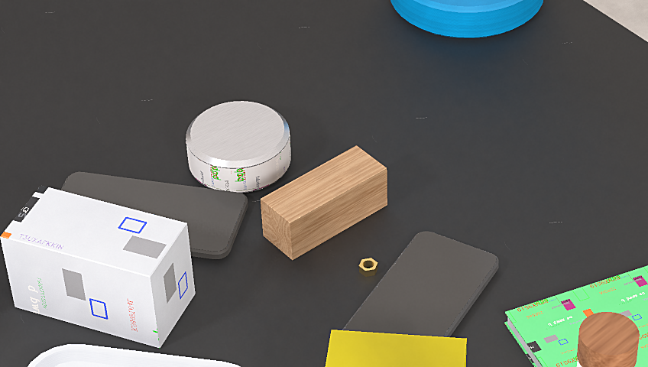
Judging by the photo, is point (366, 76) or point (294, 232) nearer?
point (294, 232)

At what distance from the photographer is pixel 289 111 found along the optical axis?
4.895 ft

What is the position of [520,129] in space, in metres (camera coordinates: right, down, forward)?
(0.166, -0.045, 1.463)

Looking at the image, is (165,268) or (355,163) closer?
(165,268)

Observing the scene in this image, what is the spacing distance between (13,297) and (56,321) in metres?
0.038

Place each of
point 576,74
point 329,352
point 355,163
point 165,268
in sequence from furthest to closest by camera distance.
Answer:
point 576,74 → point 355,163 → point 165,268 → point 329,352

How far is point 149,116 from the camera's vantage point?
1.493m

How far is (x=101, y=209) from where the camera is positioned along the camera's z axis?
1293 mm

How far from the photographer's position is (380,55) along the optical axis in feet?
5.076

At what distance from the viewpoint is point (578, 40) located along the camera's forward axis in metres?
1.553

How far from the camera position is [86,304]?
128.6cm

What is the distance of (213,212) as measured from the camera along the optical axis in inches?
54.54

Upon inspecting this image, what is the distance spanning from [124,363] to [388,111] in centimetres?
35.5

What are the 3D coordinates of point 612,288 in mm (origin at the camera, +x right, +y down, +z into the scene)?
(216, 79, 1300)

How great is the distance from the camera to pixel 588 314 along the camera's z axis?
1.280 meters

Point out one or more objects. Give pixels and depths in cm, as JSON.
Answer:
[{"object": "block", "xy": [324, 202], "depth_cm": 134.2}, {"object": "nut", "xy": [368, 264], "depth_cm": 134.2}]

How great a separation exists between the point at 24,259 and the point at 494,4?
502 millimetres

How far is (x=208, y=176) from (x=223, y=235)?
0.208ft
